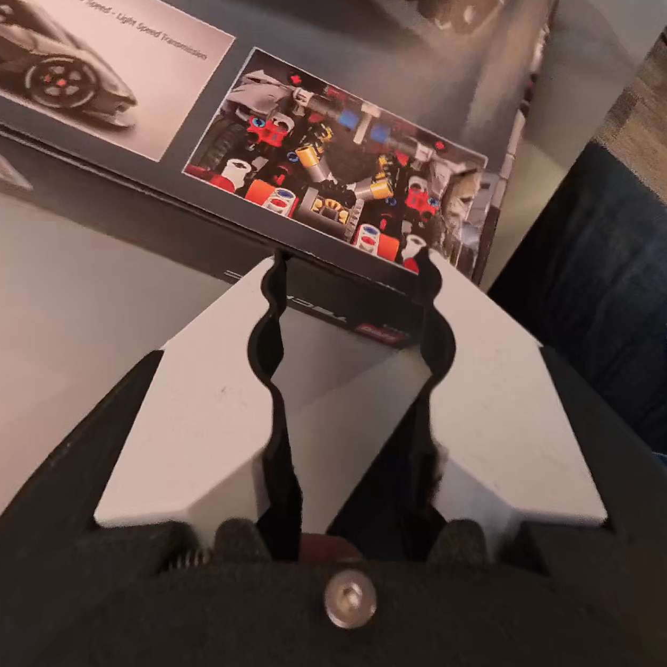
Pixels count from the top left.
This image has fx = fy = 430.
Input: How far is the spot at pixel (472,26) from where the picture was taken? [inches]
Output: The spot at pixel (472,26) sits about 6.9 inches away.
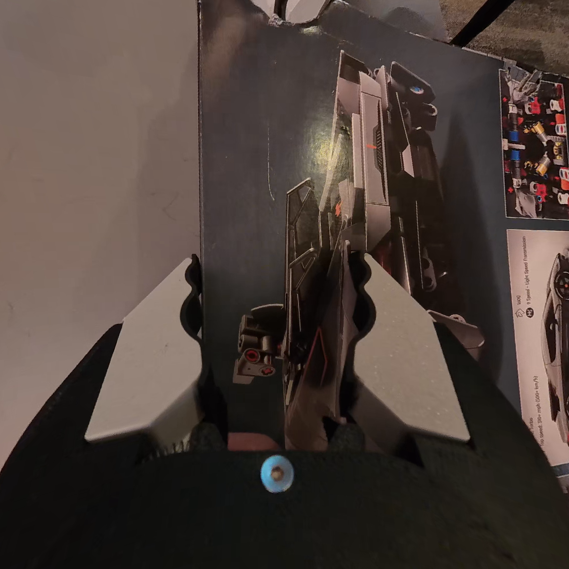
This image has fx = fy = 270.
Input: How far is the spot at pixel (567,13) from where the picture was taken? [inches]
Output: The spot at pixel (567,13) sits about 59.1 inches away.
